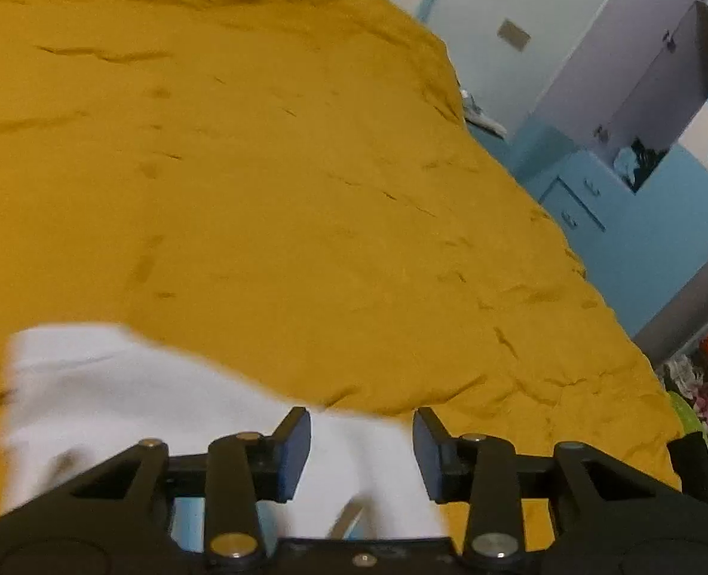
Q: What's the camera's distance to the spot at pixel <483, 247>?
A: 61.2 cm.
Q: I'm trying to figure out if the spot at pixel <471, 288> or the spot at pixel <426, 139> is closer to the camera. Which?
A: The spot at pixel <471, 288>.
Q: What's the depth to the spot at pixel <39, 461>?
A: 18.7 cm.
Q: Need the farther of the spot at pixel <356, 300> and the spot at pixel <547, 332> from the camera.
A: The spot at pixel <547, 332>.
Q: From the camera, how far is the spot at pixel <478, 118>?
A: 151.6 cm.
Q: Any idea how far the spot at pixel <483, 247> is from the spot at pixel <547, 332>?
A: 15.5 cm.
